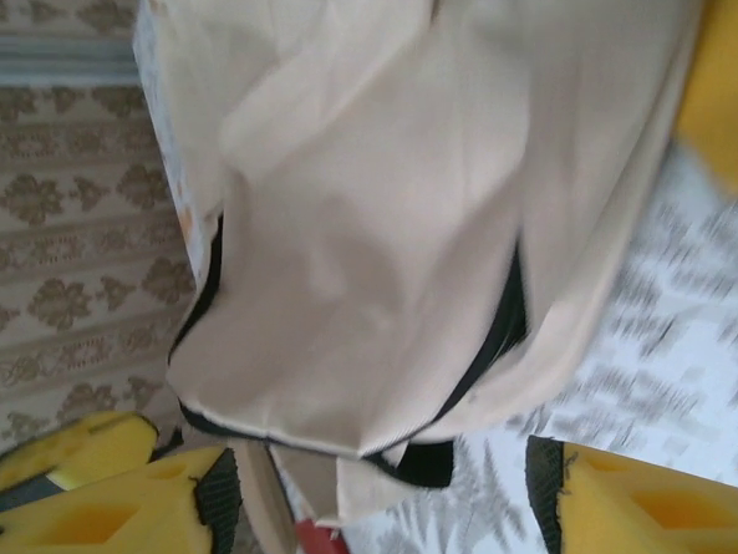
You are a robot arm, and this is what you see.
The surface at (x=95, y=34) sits 25.7 in from the camera.
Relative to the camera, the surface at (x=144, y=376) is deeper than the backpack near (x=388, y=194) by 17.7 in.
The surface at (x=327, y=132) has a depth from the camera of 9.7 in.
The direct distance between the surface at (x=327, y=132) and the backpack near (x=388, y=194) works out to 2.1 in.
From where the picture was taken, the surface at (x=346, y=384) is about 7.8 in away.
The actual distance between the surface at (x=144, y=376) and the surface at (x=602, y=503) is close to 27.6 in.
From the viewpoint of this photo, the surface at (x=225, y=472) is 3.4 in away.
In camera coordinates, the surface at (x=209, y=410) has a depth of 8.5 in.
